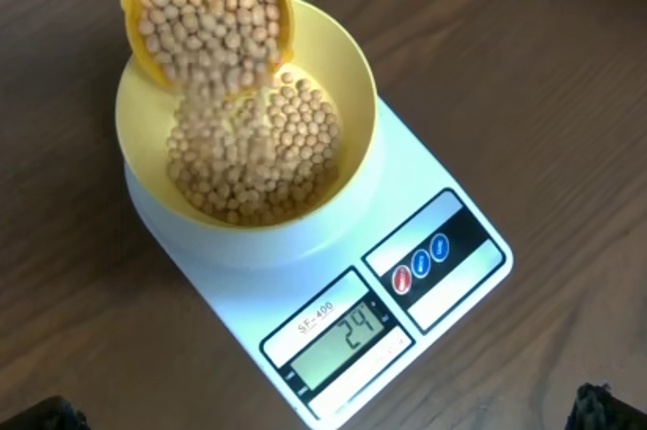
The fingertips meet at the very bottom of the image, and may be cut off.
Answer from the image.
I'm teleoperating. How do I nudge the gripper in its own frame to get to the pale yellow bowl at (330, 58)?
0.1 cm right, 4.3 cm up, 20.2 cm forward.
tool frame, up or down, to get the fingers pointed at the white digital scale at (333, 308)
Down.
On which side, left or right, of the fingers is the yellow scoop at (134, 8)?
Left.
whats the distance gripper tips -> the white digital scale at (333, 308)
18.3 cm.
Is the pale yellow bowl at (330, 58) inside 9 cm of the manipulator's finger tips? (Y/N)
N.
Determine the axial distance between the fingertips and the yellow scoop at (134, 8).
14.5 cm.
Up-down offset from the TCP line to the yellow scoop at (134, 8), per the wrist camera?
6.8 cm up.
